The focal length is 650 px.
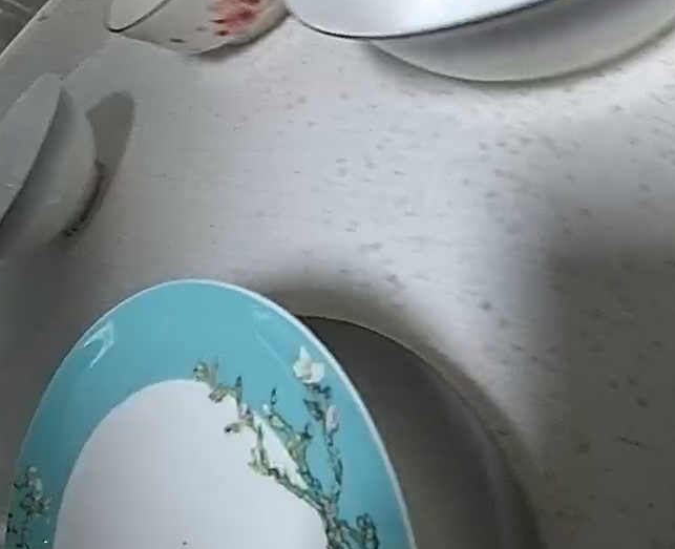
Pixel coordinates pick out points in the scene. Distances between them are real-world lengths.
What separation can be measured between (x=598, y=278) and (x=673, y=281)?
1.9 centimetres

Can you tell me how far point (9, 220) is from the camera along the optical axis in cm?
29.0

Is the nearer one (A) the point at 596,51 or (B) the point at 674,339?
(B) the point at 674,339

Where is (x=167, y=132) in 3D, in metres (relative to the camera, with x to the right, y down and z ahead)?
(-0.085, -0.076, 0.316)

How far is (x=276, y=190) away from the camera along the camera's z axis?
24.2 cm

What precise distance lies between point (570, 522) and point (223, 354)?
0.300ft

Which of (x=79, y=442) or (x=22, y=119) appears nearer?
(x=79, y=442)

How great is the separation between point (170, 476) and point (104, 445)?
1.37 inches

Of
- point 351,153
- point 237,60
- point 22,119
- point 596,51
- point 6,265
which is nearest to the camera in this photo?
point 596,51

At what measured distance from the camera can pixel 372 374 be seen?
16.7cm

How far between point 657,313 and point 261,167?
162mm

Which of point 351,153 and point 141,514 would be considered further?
point 351,153

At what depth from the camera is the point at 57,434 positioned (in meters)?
0.193

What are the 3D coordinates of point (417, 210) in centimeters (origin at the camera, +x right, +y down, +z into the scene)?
(2.4, -2.0, 19.7)

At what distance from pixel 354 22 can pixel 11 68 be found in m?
0.377

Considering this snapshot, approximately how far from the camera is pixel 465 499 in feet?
0.474

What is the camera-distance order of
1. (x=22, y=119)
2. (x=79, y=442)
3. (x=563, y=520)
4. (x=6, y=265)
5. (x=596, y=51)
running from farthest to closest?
(x=6, y=265) → (x=22, y=119) → (x=79, y=442) → (x=596, y=51) → (x=563, y=520)

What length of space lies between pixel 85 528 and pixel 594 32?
20.1 centimetres

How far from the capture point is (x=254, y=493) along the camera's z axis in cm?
13.8

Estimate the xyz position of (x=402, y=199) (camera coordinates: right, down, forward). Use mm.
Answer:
(20, -24, 202)

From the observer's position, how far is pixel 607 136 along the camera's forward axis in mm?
168

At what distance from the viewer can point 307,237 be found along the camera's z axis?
222mm

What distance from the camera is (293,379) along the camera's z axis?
13.4 cm
